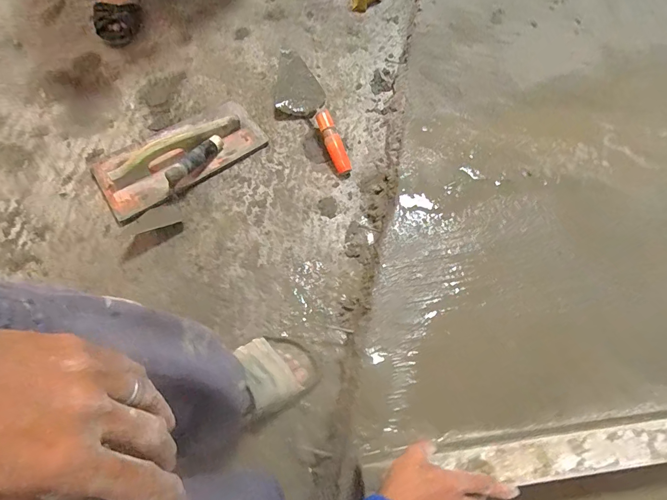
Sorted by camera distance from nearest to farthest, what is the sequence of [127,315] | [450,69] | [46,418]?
1. [46,418]
2. [127,315]
3. [450,69]

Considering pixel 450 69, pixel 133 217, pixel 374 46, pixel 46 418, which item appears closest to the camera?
pixel 46 418

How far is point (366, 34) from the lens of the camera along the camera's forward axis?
0.97 metres

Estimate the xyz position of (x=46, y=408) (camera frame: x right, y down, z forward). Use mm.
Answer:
(-128, 70, 167)

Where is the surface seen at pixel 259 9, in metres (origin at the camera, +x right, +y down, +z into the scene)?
(-0.201, -0.651, 1.019)

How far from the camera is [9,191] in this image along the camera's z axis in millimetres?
768

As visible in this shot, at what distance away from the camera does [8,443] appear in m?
0.16

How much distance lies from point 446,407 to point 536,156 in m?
0.50

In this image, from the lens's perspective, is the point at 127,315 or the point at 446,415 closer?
the point at 127,315

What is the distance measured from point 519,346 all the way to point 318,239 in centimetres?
38.0

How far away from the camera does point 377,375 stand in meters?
0.55

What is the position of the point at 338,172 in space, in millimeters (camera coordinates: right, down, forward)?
(9, -159, 771)

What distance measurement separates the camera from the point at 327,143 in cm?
76.7

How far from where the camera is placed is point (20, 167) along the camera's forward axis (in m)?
0.82

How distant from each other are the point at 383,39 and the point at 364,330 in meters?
0.77

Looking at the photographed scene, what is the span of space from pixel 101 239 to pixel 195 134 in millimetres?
272

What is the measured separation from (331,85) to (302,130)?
0.528ft

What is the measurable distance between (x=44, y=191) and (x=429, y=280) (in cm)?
77.2

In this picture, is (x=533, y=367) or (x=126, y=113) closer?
(x=533, y=367)

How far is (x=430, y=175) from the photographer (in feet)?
2.30

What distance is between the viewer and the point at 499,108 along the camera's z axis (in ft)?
2.54

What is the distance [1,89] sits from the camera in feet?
3.09

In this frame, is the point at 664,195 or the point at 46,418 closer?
the point at 46,418
